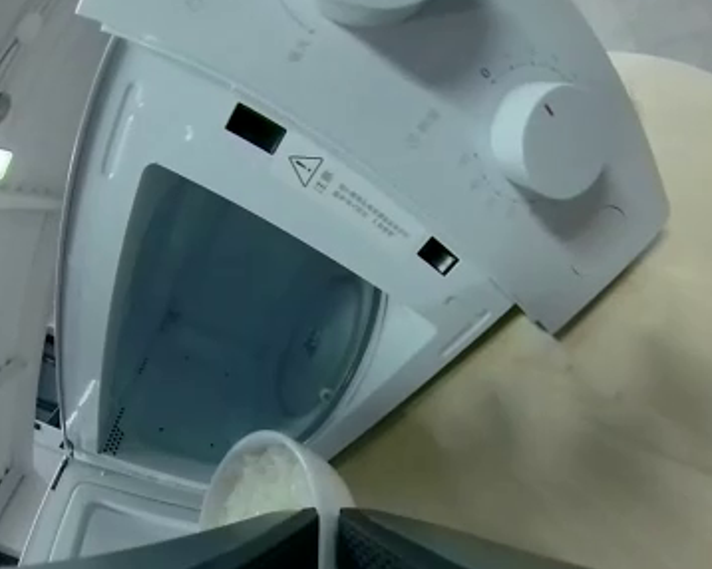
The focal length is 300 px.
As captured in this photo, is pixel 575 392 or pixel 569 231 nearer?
pixel 569 231

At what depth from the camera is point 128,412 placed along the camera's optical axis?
0.259 metres

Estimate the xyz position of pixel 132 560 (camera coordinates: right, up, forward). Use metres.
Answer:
(-0.048, -0.056, 0.036)

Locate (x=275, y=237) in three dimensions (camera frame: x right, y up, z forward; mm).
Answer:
(-104, 63, 392)

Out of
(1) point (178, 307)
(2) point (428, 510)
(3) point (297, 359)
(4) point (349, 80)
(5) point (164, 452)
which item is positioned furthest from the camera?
(1) point (178, 307)

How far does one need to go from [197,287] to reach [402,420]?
0.341m

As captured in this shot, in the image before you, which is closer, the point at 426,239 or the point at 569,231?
the point at 569,231

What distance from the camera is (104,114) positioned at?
0.320 feet

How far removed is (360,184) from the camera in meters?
0.130

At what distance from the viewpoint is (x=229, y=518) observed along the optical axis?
0.396ft

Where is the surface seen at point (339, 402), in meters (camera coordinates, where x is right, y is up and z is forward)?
(-0.014, -0.098, 0.236)

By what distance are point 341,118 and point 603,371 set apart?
0.172 metres

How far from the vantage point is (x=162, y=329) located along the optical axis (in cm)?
39.3

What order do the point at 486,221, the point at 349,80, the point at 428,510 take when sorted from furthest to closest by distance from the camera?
the point at 428,510, the point at 486,221, the point at 349,80

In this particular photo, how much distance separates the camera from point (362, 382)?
226 mm

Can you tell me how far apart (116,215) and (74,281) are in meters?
0.051

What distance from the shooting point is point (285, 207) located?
133mm

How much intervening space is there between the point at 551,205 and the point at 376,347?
0.159 m

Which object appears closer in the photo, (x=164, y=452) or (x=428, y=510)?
(x=428, y=510)

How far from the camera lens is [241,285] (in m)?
0.416

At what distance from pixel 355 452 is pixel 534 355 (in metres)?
0.180

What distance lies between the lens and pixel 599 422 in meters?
0.122
